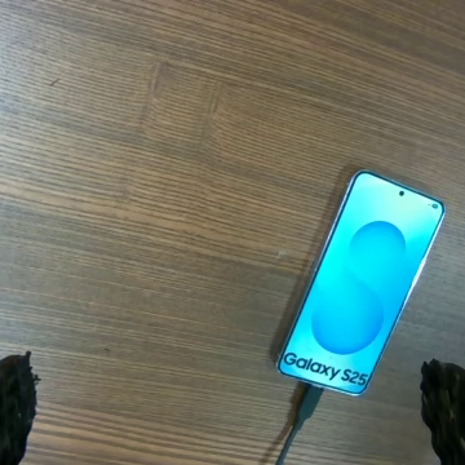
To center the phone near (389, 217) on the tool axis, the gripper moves 10.0 cm right and 3.8 cm down.
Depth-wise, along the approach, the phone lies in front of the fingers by 17.9 cm.
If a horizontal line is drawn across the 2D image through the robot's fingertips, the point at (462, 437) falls below it.
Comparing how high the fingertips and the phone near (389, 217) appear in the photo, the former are lower.
